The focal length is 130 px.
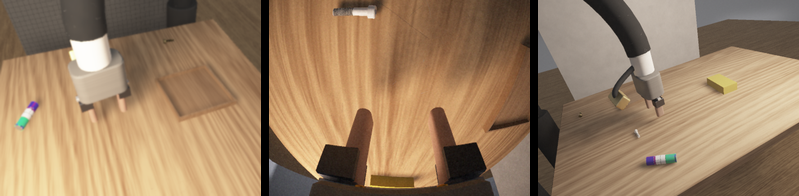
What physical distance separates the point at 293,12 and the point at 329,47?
0.048 meters

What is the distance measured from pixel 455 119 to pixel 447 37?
9.7 centimetres

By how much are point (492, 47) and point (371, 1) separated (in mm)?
108

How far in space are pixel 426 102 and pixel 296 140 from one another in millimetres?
235

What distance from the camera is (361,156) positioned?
71mm

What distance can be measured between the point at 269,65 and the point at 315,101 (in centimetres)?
7.2

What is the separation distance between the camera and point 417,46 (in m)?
0.094

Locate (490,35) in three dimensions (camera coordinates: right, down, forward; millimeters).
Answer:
(78, -52, 86)

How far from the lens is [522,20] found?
72mm

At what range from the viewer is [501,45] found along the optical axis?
0.091 m

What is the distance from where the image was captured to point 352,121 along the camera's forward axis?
0.474 ft

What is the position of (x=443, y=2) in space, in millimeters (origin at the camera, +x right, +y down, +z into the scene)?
(31, -67, 72)

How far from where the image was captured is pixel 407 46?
3.71 inches

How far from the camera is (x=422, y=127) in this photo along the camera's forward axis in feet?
0.505

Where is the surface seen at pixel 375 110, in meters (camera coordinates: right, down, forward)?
(-0.025, 0.012, 0.134)

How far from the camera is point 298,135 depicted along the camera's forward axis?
17.4cm

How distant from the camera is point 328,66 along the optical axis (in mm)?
101

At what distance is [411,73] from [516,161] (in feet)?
2.655
